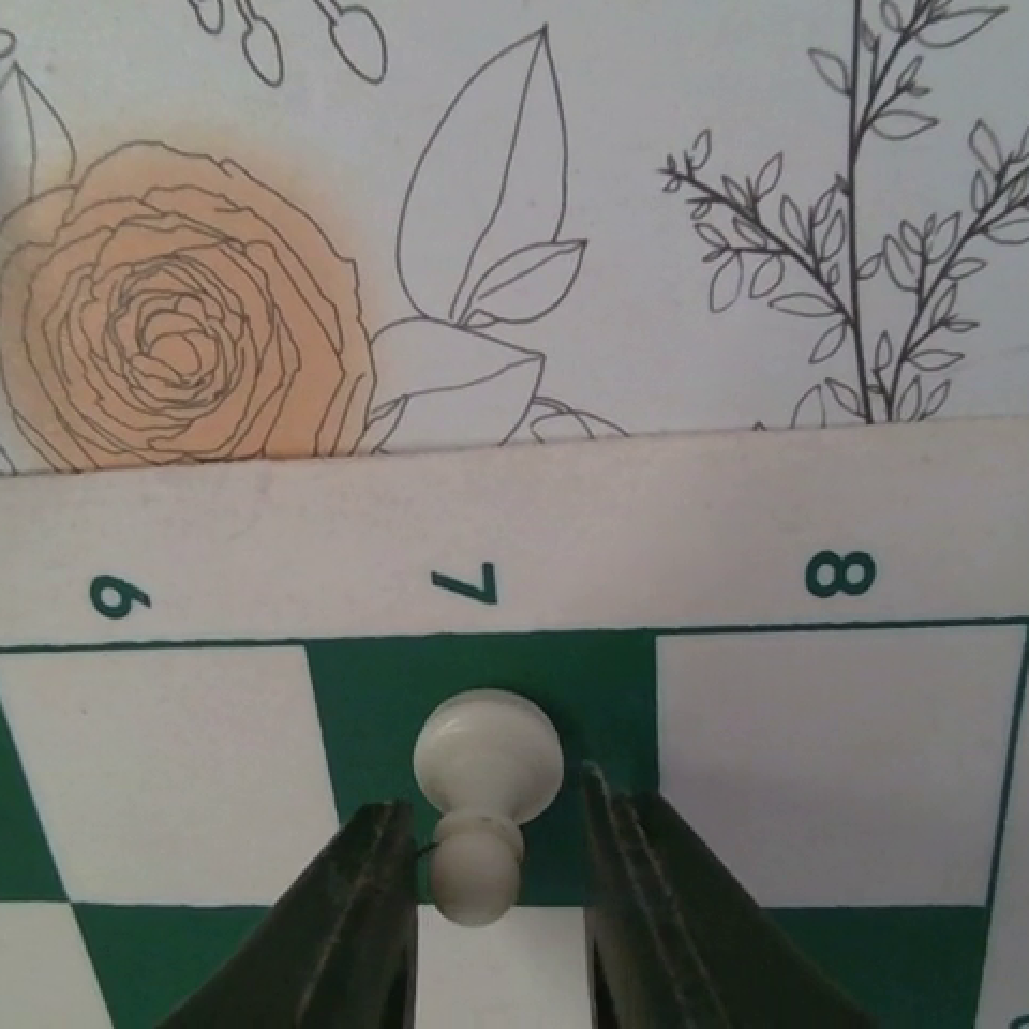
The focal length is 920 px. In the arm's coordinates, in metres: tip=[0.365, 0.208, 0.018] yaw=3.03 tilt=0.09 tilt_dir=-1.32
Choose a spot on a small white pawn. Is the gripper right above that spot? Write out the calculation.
Small white pawn: pixel (485, 751)
Going straight down, the gripper lands at: (517, 849)
Gap right in the picture: about -0.003 m
Gap up in the picture: about 0.011 m
Picture right, in the arm's axes = (cos(yaw), sin(yaw)) = (cos(3.03), sin(3.03)) = (-0.994, 0.111)
Picture up, in the arm's axes = (-sin(yaw), cos(yaw)) = (-0.111, -0.994)
Move = gap right * picture right + gap up * picture up = -0.003 * (-0.994, 0.111) + 0.011 * (-0.111, -0.994) = (0.002, -0.011) m
Goal = tip + move = (0.365, 0.208) + (0.002, -0.011) = (0.367, 0.197) m
Distance to move = sqrt(0.002^2 + (-0.011)^2) = 0.011 m
Lined up (within 0.02 m)? 0.011 < 0.02, so yes
